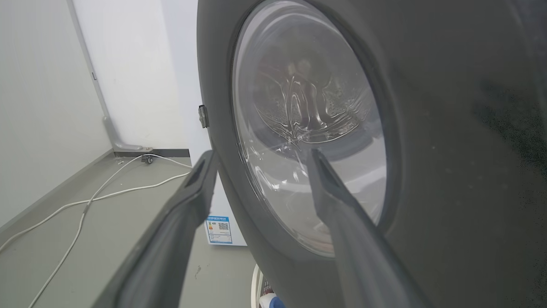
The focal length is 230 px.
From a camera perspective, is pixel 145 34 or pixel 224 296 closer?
pixel 224 296

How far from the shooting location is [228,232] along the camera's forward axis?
2.182ft

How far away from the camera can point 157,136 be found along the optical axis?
46.91 inches

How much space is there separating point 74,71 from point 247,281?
44.73 inches

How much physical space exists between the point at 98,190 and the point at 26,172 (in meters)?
0.266

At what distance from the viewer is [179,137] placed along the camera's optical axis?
3.879 feet

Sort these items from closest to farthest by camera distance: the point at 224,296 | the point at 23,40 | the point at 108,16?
the point at 224,296, the point at 23,40, the point at 108,16

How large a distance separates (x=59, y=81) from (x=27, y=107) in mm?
177

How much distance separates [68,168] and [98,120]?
0.894 ft

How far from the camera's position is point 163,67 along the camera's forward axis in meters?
1.008

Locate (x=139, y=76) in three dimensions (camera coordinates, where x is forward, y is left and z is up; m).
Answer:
(1.035, 0.641, 0.369)

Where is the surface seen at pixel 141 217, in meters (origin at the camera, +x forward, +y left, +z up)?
(0.852, 0.506, -0.242)

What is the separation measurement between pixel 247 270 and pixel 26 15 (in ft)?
3.871

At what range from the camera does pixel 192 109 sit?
1.572 feet

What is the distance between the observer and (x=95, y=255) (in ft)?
2.307

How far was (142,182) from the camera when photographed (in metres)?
1.050

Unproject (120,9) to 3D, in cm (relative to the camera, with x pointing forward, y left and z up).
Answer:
(89.2, 65.9, 62.0)

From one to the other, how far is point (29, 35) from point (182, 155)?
0.785 m

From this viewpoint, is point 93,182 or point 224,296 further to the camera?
point 93,182

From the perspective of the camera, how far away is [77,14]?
0.903m

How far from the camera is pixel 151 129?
1.171m

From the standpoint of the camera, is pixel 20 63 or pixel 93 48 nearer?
pixel 20 63

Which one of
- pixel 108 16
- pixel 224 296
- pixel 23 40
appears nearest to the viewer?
pixel 224 296
